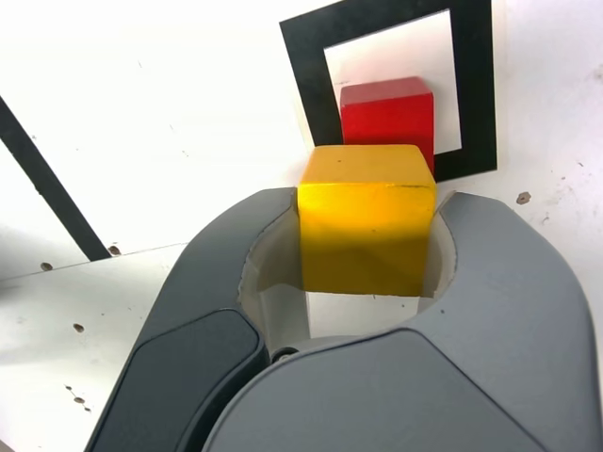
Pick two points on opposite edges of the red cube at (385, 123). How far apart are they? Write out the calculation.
Real size ≈ 4.1 cm
Edge pixels: (341, 123), (434, 123)
Size in the image = 434 - 341 = 93 px
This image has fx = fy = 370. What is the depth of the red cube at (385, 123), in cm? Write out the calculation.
Distance = focal length · real size / size in the image = 370 · 4.1 / 93 = 16.3 cm
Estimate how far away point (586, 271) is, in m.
0.239
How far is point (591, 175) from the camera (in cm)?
20.7
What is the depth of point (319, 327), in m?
0.290
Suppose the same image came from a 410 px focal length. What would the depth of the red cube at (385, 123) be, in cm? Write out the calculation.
Distance = focal length · real size / size in the image = 410 · 4.1 / 93 = 18.1 cm
